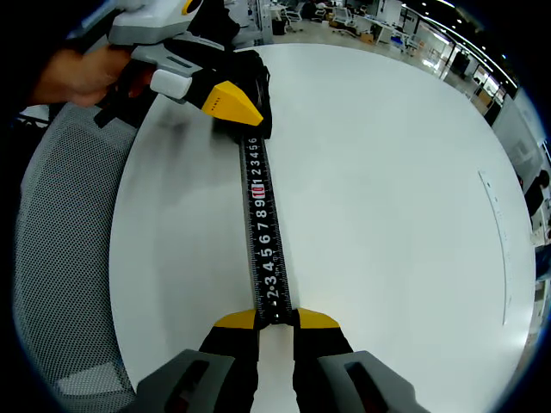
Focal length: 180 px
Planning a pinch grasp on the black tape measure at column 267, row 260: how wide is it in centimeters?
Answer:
2.1 centimeters
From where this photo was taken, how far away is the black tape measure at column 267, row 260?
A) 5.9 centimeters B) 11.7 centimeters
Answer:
B
